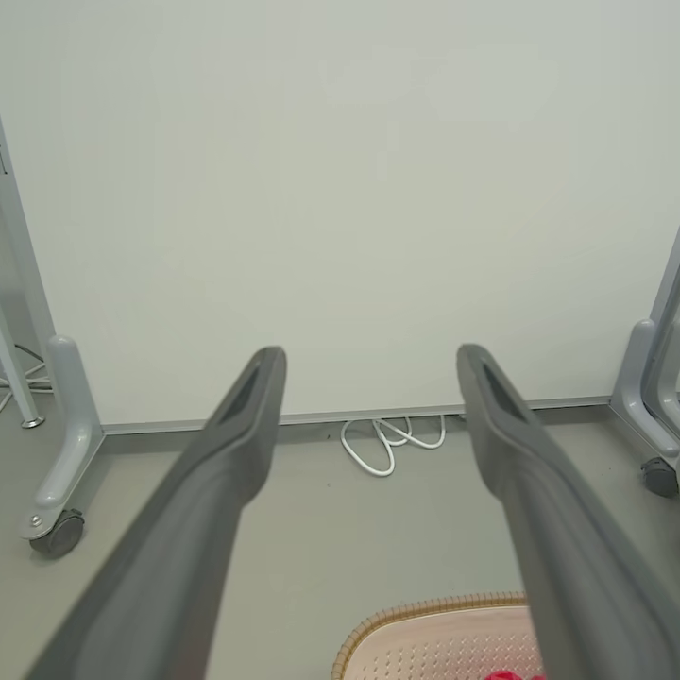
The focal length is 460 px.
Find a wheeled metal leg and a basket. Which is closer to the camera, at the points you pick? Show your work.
Wheeled metal leg: at (49, 527), depth ≈ 58.5 cm
Basket: at (456, 638), depth ≈ 44.1 cm
Depths: 44.1 < 58.5
Answer: basket
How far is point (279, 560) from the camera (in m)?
0.630
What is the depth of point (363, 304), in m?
0.713
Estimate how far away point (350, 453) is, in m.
0.817
